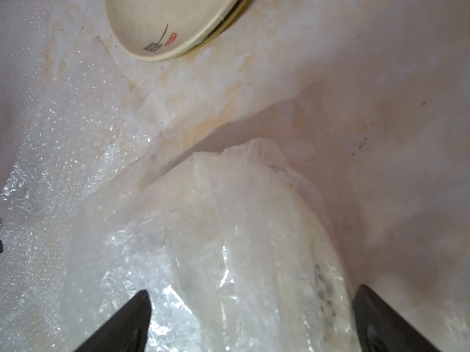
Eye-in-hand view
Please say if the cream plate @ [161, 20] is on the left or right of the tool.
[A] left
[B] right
A
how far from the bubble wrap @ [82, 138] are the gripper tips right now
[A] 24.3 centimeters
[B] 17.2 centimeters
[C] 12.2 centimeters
A
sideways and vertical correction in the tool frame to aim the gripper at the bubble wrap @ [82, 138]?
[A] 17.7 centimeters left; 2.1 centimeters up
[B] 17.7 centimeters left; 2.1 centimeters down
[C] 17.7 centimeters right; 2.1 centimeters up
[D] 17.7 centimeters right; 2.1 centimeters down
A
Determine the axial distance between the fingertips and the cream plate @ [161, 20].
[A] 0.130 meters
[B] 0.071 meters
A
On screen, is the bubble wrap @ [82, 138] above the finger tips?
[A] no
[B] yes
B
